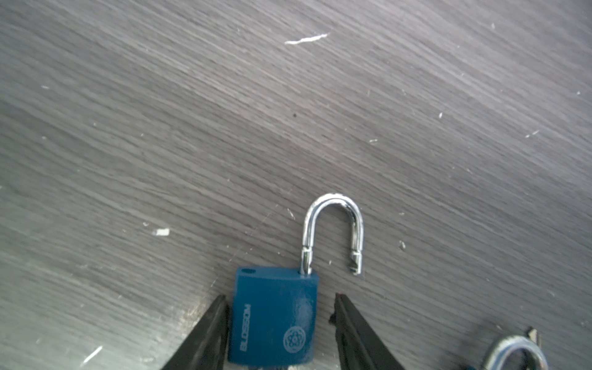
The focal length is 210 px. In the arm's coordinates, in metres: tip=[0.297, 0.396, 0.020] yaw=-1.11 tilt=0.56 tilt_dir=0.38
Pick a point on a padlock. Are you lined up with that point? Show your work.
Padlock: at (274, 305)
Spot straight below the gripper: (280, 305)
Error right in the image: about -0.002 m
Error up in the image: about 0.004 m
Image right, in the arm's axes = (cos(yaw), sin(yaw)) = (cos(-1.11), sin(-1.11)) = (0.445, -0.896)
Image up, in the arm's axes = (-sin(yaw), cos(yaw)) = (0.896, 0.445)
Move = error right * image right + error up * image up = -0.002 * (0.445, -0.896) + 0.004 * (0.896, 0.445) = (0.003, 0.004) m
New position = tip + move = (0.297, 0.396) + (0.003, 0.004) = (0.300, 0.400) m
Length of the move = sqrt(0.003^2 + 0.004^2) = 0.005 m
Lined up (within 0.02 m)? 0.005 < 0.02, so yes
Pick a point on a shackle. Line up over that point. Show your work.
Shackle: at (331, 198)
Spot straight below the gripper: (280, 305)
Error right in the image: about 0.027 m
Error up in the image: about 0.046 m
Image right, in the arm's axes = (cos(yaw), sin(yaw)) = (cos(-1.11), sin(-1.11)) = (0.445, -0.896)
Image up, in the arm's axes = (-sin(yaw), cos(yaw)) = (0.896, 0.445)
Move = error right * image right + error up * image up = 0.027 * (0.445, -0.896) + 0.046 * (0.896, 0.445) = (0.053, -0.004) m
New position = tip + move = (0.297, 0.396) + (0.053, -0.004) = (0.350, 0.392) m
Length of the move = sqrt(0.053^2 + (-0.004)^2) = 0.053 m
Lined up to begin with (within 0.02 m)? 0.053 >= 0.02, so no
